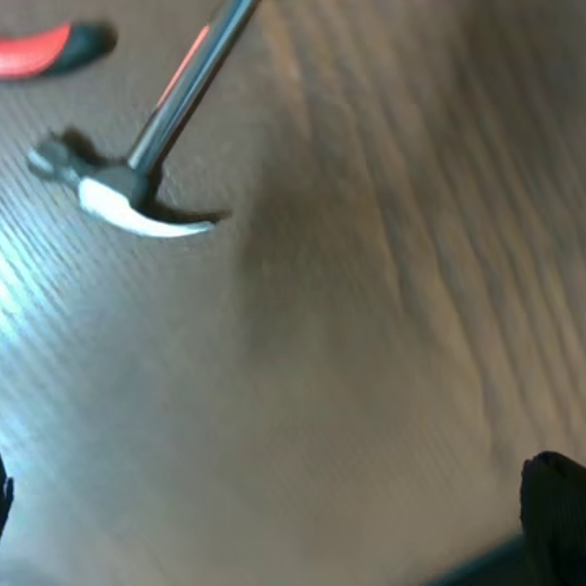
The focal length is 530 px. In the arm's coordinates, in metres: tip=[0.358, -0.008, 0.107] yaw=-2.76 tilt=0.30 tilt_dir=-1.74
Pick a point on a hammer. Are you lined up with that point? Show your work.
Hammer: pixel (116, 186)
Where the gripper would land: (216, 317)
Gap right in the picture ≈ -0.036 m
Gap up in the picture ≈ 0.051 m
Picture right, in the arm's axes = (cos(yaw), sin(yaw)) = (cos(-2.76), sin(-2.76)) = (-0.928, -0.372)
Picture up, in the arm's axes = (-sin(yaw), cos(yaw)) = (0.372, -0.928)
Move = gap right × picture right + gap up × picture up = -0.036 × (-0.928, -0.372) + 0.051 × (0.372, -0.928) = (0.052, -0.034) m
New position = tip + move = (0.358, -0.008) + (0.052, -0.034) = (0.410, -0.042) m
Length of the move = √(0.052² + (-0.034)²) = 0.062 m
Lined up (within 0.02 m)? 0.062 ≥ 0.02, so no
